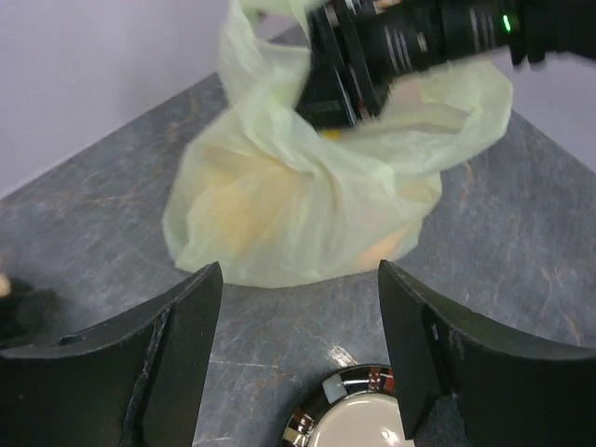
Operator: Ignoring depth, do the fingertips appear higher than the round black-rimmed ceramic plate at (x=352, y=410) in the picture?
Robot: Yes.
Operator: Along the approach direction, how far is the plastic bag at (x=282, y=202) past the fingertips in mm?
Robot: The remaining forward travel before the fingers are even with the plastic bag at (x=282, y=202) is 172 millimetres.
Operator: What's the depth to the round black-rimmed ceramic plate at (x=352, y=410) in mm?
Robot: Along the camera's viewing axis, the round black-rimmed ceramic plate at (x=352, y=410) is 416 millimetres out.
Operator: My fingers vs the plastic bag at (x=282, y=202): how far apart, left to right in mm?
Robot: Lining my fingers up with the plastic bag at (x=282, y=202) takes a sideways move of 19 millimetres to the left.
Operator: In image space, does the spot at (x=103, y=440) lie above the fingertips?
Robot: No.
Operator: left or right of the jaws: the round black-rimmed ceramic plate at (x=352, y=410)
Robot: The lateral correction needed for the round black-rimmed ceramic plate at (x=352, y=410) is to the right.
